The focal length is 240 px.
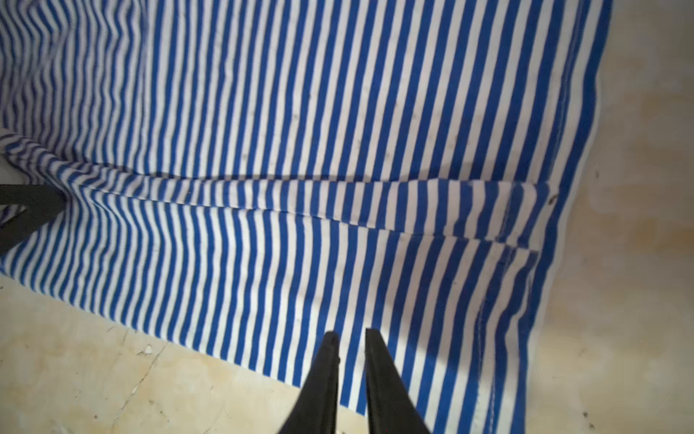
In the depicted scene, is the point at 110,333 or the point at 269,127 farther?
the point at 110,333

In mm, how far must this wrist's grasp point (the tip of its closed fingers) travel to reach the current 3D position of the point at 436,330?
55

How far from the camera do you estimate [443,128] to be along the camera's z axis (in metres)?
0.122

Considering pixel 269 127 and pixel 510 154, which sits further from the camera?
pixel 269 127

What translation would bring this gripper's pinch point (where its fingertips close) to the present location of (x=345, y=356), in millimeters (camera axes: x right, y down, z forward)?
(-1, 23, 41)

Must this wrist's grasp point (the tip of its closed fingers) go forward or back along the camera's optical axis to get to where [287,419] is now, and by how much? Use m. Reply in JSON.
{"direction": "back", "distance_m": 0.033}

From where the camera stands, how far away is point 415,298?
0.128m

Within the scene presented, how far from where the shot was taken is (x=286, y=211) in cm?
14.1

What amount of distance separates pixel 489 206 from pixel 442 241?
27 mm

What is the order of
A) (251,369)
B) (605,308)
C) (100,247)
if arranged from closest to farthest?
(605,308) < (251,369) < (100,247)

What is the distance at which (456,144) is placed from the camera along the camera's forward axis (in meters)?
0.121

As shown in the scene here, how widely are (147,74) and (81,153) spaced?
0.077 metres

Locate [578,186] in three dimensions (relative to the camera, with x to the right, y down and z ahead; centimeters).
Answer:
(10.5, -1.2, 11.0)

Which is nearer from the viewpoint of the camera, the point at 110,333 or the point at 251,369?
the point at 251,369

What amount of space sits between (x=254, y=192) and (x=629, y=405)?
0.207 meters

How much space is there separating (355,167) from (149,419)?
21.9 cm

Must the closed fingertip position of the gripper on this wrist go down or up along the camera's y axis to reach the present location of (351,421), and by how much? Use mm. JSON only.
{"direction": "down", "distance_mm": 59}

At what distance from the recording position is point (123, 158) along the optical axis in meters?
0.168

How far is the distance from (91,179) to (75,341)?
0.119 metres

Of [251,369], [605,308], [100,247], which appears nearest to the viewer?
[605,308]

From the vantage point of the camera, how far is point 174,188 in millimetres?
157

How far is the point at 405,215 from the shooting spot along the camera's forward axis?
0.417 ft

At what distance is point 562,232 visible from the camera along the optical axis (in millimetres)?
112

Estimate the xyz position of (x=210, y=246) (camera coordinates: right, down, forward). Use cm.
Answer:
(-8.7, 1.9, 15.4)

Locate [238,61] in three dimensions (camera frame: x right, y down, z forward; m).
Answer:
(-0.065, -0.086, 0.146)

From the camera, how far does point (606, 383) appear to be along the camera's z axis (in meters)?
0.111

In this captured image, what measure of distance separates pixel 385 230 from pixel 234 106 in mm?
114
